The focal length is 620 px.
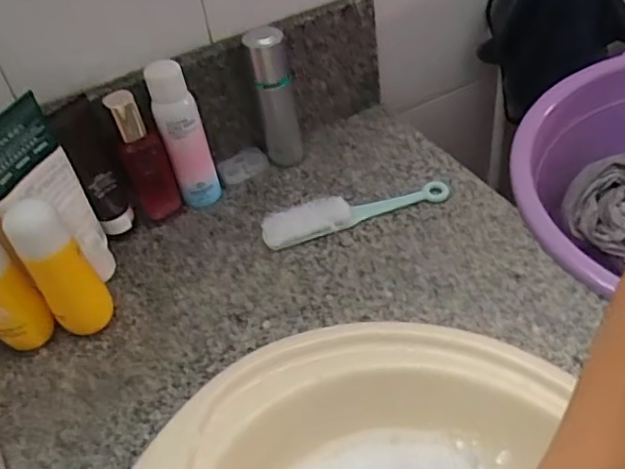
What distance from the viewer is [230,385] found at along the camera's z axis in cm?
53.7

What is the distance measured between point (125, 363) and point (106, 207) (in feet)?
0.57

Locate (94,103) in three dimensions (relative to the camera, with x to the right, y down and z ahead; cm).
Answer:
(-21.5, -12.9, 61.8)

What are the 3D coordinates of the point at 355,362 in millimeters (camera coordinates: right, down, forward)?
(38, 112, 543)

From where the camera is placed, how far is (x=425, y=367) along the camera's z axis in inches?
21.02

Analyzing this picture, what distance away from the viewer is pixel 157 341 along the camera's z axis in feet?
1.96

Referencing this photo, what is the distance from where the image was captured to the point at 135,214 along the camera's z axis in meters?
0.69

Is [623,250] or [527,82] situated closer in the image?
[623,250]

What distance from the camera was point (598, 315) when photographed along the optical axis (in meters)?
0.55

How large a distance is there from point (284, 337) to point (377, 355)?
0.09 metres

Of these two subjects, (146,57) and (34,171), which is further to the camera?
(146,57)

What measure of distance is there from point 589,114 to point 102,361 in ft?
2.08

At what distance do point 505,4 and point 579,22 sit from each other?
112 mm

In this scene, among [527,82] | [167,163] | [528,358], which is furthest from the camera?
[527,82]

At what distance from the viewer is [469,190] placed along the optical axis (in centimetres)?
68.0

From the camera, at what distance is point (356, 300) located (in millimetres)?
600

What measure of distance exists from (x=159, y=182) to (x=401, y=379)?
1.100 feet

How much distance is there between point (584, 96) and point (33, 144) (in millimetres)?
626

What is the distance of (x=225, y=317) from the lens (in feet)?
1.98

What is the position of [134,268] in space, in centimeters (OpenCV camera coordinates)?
(-18.8, 3.6, 66.8)

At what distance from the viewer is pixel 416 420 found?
1.783 ft

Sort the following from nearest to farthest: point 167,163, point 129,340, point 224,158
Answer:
1. point 129,340
2. point 167,163
3. point 224,158

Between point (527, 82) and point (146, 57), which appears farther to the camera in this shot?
point (527, 82)
